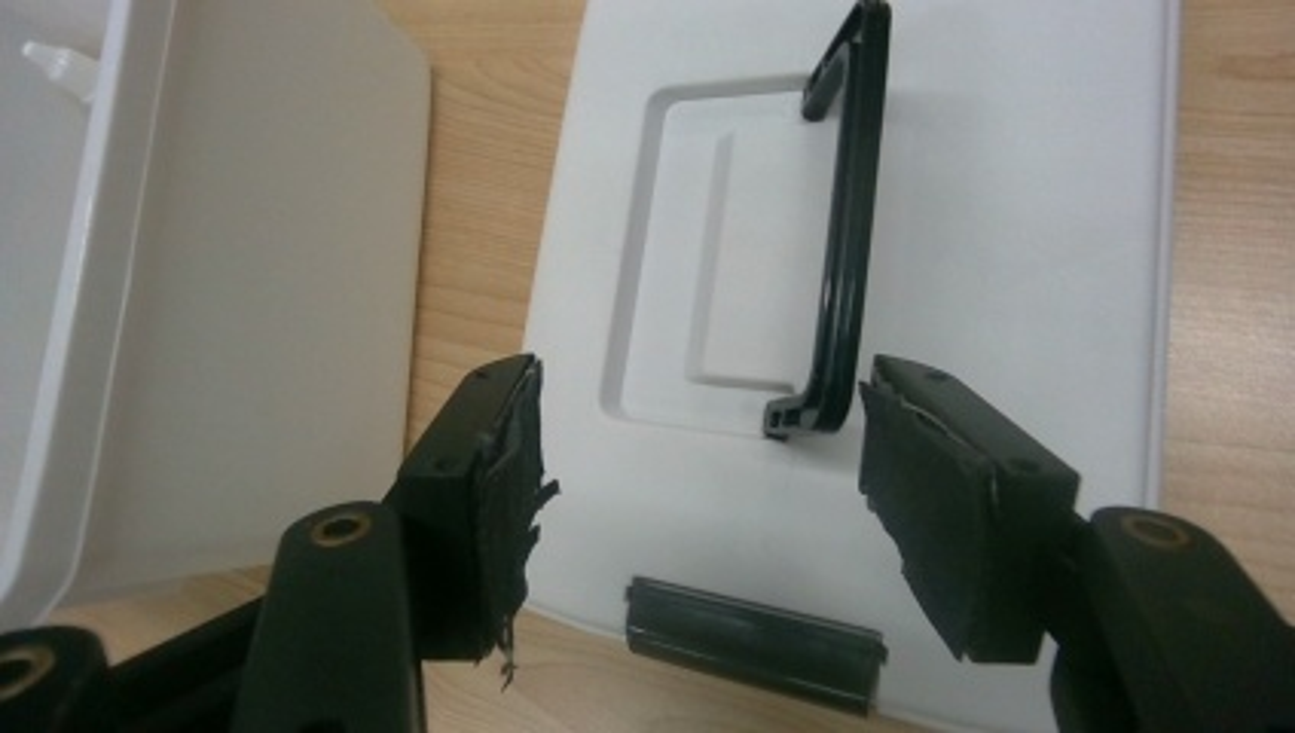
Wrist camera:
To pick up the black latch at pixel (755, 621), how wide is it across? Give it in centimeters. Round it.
2 cm
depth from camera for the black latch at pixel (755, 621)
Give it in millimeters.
177 mm
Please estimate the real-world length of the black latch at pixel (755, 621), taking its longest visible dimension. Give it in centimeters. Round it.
7 cm
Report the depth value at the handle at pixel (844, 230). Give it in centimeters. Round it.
15 cm
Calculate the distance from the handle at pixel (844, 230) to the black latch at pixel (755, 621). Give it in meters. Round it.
0.10 m
